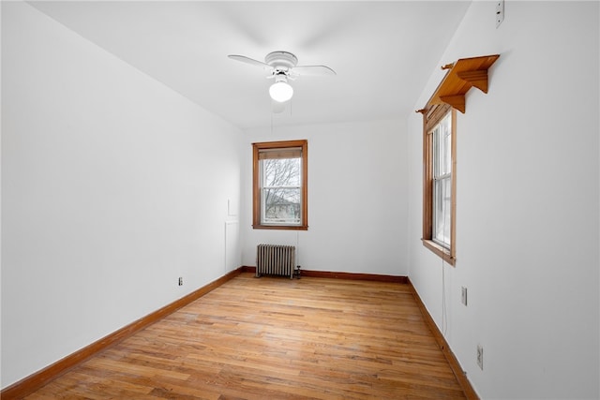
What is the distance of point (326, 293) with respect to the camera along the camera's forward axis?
401 centimetres

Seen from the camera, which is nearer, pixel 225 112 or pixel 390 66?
pixel 390 66

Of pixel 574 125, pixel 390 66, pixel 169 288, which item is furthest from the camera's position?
pixel 169 288

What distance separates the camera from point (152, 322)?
300cm

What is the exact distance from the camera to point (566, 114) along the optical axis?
3.25ft

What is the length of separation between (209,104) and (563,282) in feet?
12.7

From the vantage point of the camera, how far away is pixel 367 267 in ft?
15.4

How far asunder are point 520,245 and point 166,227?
3.17 metres

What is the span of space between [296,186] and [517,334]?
3989mm

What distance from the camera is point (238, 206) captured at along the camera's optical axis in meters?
5.02

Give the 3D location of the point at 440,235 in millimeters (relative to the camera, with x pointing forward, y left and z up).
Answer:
(3078, -1501, -381)

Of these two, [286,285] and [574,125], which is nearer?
[574,125]

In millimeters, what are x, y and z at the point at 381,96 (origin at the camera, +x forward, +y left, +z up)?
(3580, -1010, 1284)

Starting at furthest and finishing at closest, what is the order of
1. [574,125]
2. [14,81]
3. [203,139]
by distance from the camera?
1. [203,139]
2. [14,81]
3. [574,125]

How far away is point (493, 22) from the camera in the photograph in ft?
5.08

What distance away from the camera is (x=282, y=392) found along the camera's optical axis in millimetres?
1925

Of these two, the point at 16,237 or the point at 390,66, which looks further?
the point at 390,66

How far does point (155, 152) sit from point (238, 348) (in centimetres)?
214

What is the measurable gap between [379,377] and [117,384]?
1850mm

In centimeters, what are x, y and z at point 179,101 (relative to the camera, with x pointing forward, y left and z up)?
(345, 144, 118)

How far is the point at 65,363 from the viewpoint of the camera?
2.13 meters

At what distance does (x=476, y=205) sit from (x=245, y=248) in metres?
4.09

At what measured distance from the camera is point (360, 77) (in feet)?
9.79
